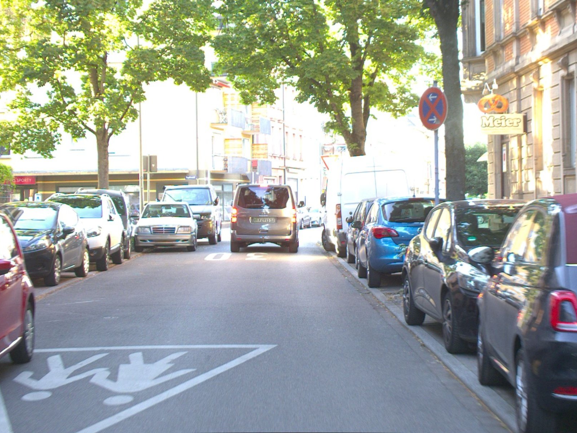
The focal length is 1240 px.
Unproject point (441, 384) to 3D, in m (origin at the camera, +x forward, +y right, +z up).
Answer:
(10.24, 1.27, -1.38)

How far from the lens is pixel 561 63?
91.1ft

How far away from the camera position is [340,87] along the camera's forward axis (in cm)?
3520

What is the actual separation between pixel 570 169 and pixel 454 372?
17.2 m

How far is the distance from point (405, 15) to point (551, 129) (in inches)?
205

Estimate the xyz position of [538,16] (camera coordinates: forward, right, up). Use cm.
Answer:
(3043, 615, 489)

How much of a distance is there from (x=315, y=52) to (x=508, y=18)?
20.4ft

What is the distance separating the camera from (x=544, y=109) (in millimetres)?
29870

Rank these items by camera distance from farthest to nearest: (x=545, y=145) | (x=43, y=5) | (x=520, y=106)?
(x=43, y=5)
(x=520, y=106)
(x=545, y=145)

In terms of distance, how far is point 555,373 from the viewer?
22.8ft

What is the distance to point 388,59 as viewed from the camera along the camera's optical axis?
3420 centimetres

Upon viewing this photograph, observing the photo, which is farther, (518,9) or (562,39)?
(518,9)

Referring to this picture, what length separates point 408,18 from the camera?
32315mm

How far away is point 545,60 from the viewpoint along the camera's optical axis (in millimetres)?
29111

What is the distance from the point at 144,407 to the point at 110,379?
139 centimetres

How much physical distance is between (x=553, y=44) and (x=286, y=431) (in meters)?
22.4

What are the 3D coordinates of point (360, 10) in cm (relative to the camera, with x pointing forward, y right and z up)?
(3248, 188, 537)

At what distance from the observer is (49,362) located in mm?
11533

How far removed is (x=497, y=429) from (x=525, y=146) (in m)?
24.1

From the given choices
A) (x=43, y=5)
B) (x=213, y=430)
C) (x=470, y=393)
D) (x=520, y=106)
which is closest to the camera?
(x=213, y=430)

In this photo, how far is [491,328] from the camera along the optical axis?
9180 millimetres

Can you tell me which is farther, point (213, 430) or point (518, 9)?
point (518, 9)

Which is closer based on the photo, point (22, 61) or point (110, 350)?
point (110, 350)
